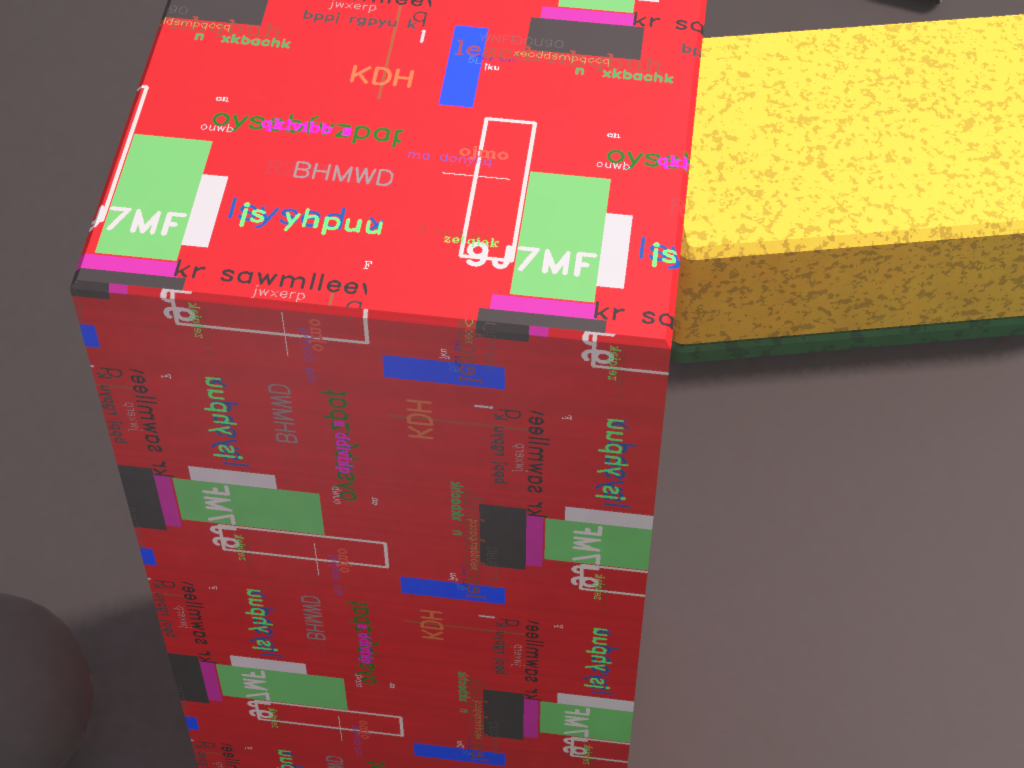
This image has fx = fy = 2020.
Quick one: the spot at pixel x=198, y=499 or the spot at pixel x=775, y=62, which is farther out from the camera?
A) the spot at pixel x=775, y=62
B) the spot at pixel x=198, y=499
A) the spot at pixel x=775, y=62

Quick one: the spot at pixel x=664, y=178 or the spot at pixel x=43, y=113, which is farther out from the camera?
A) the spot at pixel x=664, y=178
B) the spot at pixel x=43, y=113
B) the spot at pixel x=43, y=113

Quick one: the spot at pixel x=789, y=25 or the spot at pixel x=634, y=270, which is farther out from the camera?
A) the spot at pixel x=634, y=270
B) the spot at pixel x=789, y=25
B) the spot at pixel x=789, y=25

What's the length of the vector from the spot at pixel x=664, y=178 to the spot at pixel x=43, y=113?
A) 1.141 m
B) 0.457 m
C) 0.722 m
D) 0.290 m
D) 0.290 m

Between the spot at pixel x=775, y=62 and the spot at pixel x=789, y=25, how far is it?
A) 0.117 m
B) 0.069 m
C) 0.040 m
B) 0.069 m

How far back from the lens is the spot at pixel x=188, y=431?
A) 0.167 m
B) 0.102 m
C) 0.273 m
C) 0.273 m

